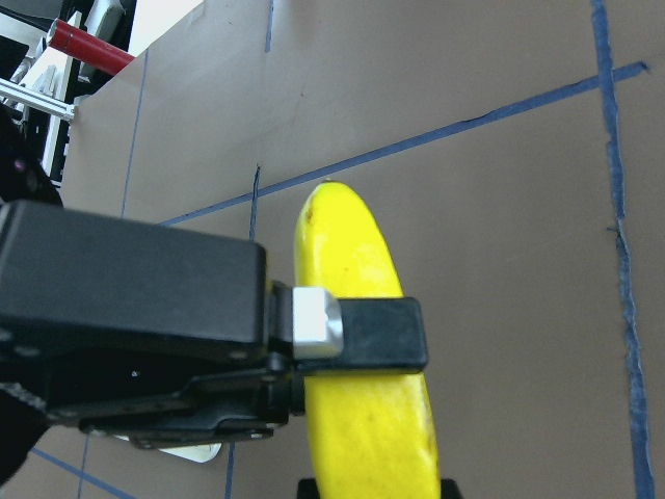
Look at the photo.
(1) Tell me how far into the scene the point at (340, 296) sits, measured from the camera. Tell me briefly.
Solution: About 13.3 centimetres.
(2) What depth does the camera see the point at (474, 340) at? Tell me briefly.
Solution: Maybe 36.5 centimetres.
(3) i need the depth for the point at (81, 126)
Tell me briefly.
Solution: The point at (81, 126) sits about 117.2 centimetres away.
(4) Any idea how far the point at (474, 340) is from the point at (452, 265)? Tell me briefly.
Solution: Best guess: 6.2 centimetres.
(5) I'm wondering how far the point at (334, 357) is from the point at (489, 457). Tell me briefly.
Solution: Roughly 27.3 centimetres.
(6) In this picture, how far from the camera is the point at (452, 265)? Tell me briefly.
Solution: It's about 39.1 centimetres away.
(7) From where the camera stands, is the point at (334, 357) or the point at (489, 457) closer? Tell me briefly.
Solution: The point at (334, 357) is closest.
